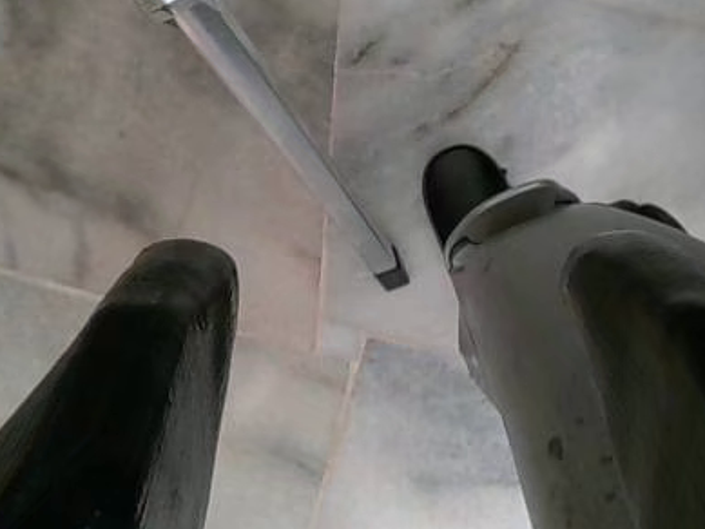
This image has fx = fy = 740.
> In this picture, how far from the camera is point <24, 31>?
approximately 64.1 cm
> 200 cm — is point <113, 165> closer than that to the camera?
yes
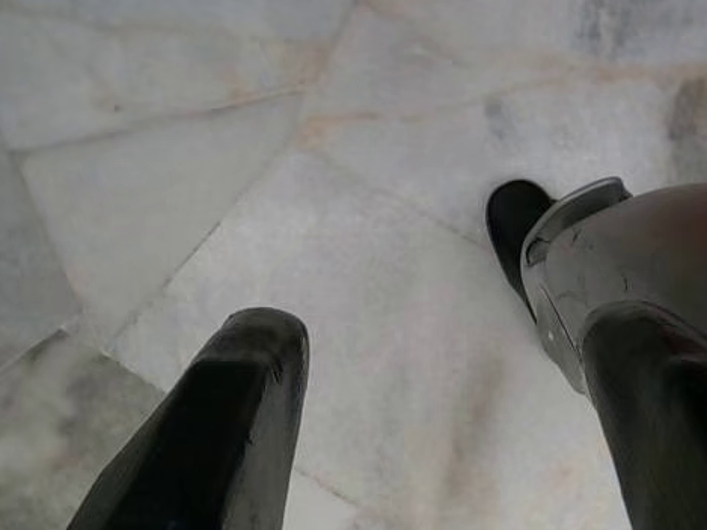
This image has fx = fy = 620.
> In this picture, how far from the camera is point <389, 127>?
approximately 61.2 cm
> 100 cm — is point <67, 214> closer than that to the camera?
yes
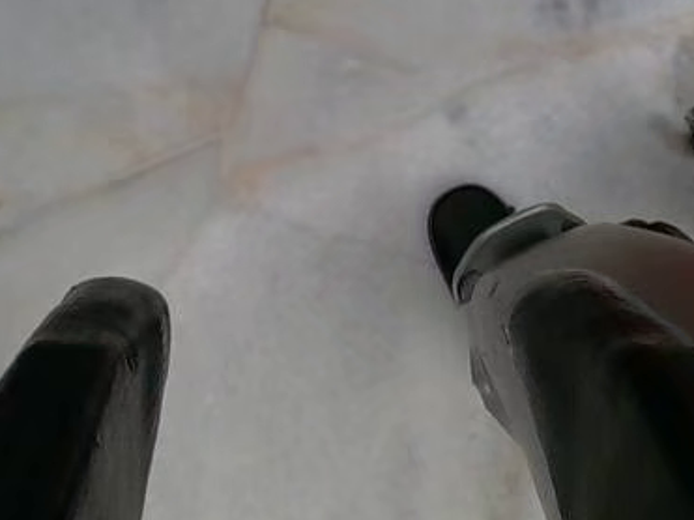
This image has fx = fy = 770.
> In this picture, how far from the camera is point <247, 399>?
approximately 64.2 cm
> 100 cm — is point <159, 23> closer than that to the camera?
yes
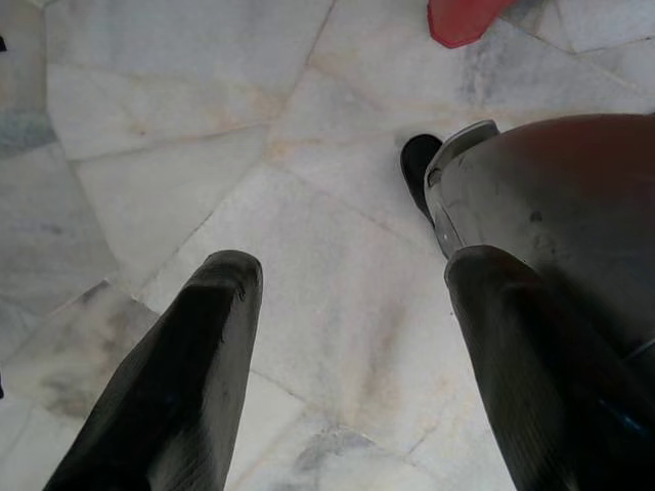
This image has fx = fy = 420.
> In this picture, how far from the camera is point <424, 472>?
approximately 67.5 cm
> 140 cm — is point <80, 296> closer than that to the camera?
yes
